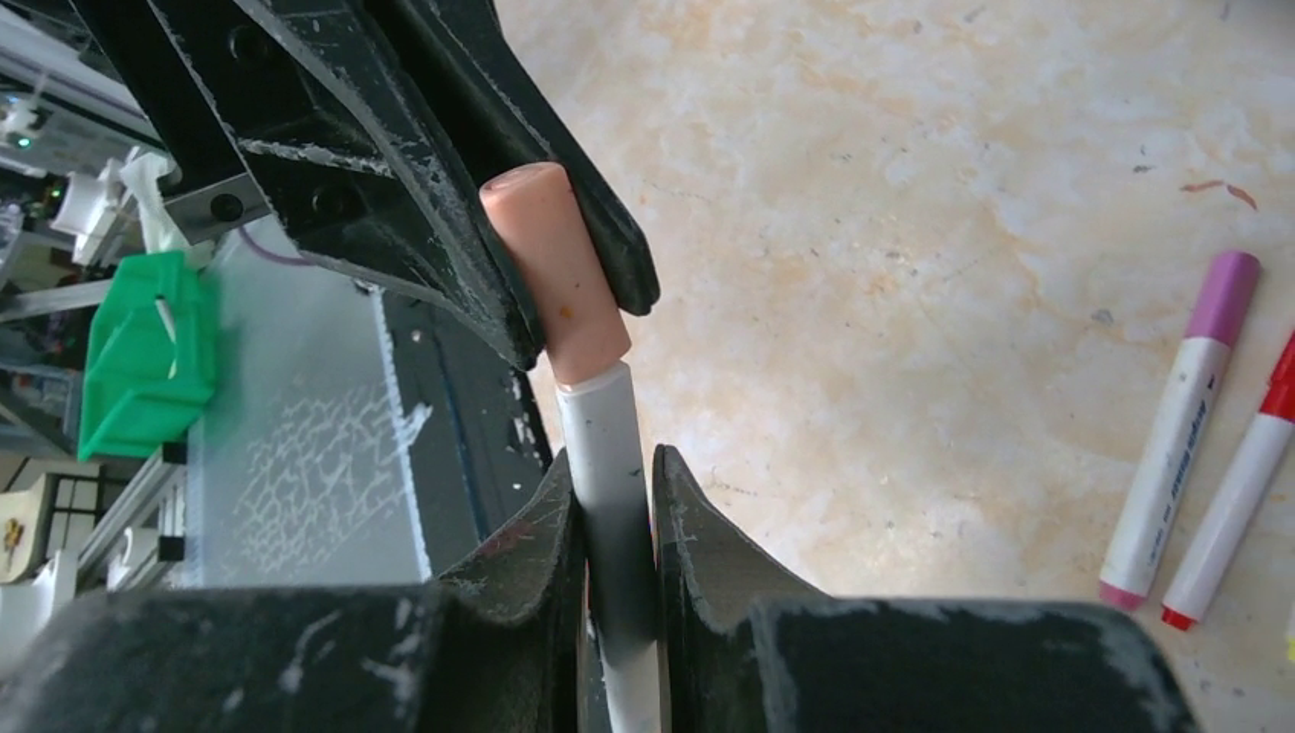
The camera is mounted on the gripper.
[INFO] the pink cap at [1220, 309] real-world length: 30 mm
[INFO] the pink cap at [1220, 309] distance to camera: 211 mm
